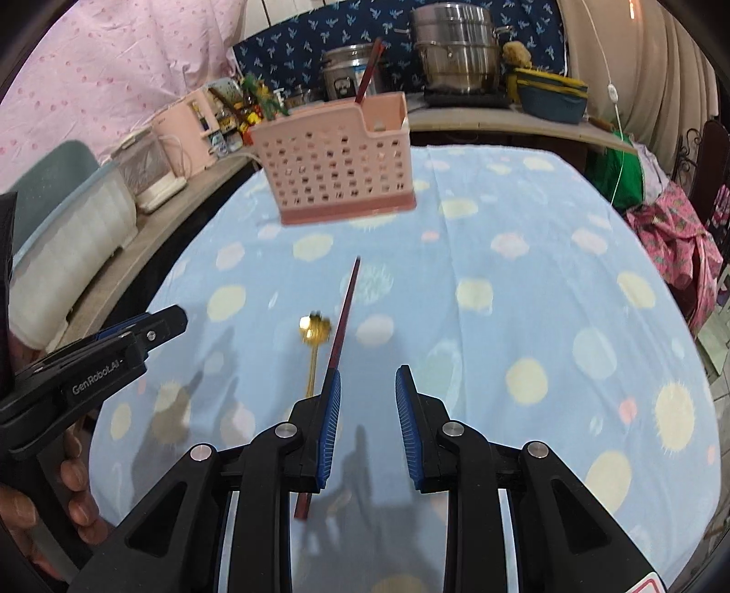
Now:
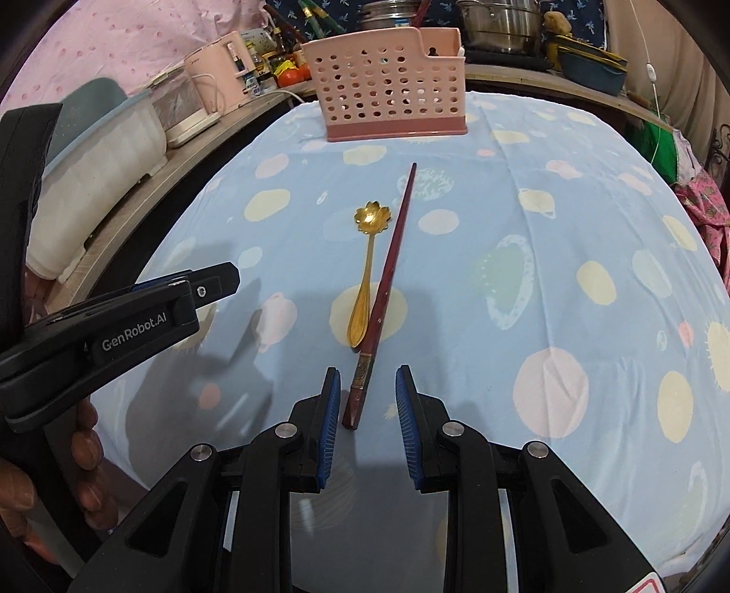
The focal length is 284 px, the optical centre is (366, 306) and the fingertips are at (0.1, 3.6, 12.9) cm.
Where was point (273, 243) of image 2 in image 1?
[232, 350]
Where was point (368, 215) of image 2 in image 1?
[310, 329]
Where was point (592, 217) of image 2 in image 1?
[533, 302]
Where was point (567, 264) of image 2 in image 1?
[498, 366]
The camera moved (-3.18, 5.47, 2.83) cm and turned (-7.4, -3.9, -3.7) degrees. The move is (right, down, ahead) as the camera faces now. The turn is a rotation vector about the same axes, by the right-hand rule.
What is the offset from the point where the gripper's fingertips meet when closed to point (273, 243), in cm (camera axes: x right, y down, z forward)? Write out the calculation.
Match in image 1: (232, 350)
Lens distortion: too large to triangulate
Estimated depth ≈ 22.6 cm
Right of the camera ≈ -7.9 cm
Down from the camera ≈ -5.3 cm
Offset = (right, down, depth) - fingertips = (-7.9, -5.3, 22.6) - (0.1, 3.6, 12.9) = (-8.0, -8.9, 9.7) cm
Between the fingers? no
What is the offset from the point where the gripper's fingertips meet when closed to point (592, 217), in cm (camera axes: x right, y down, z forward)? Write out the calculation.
Match in image 1: (533, 302)
Lens distortion: too large to triangulate
Estimated depth ≈ 17.4 cm
Right of the camera ≈ 19.1 cm
Down from the camera ≈ -7.6 cm
Offset = (right, down, depth) - fingertips = (19.1, -7.6, 17.4) - (0.1, 3.6, 12.9) = (19.0, -11.2, 4.5) cm
Between the fingers? no
